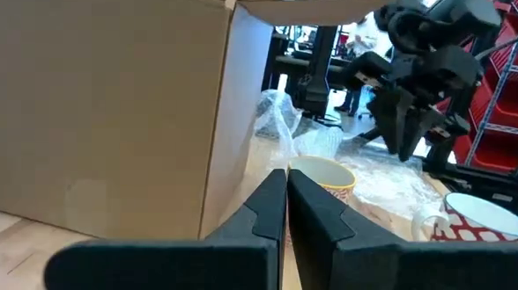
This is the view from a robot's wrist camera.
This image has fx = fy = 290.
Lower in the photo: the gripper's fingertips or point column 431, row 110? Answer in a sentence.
In the photo, the gripper's fingertips appear lower than point column 431, row 110.
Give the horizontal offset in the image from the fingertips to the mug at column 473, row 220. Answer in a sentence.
Taken left-right from the claw, the mug at column 473, row 220 is located 0.235 m right.
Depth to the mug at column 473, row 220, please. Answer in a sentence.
The estimated depth of the mug at column 473, row 220 from the camera is 0.330 m.
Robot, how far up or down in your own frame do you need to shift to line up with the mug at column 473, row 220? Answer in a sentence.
From the hand camera's perspective, the mug at column 473, row 220 is offset from the gripper centerline by 0.151 m down.
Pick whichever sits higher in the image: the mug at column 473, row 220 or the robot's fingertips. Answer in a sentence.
The robot's fingertips are higher in the image.
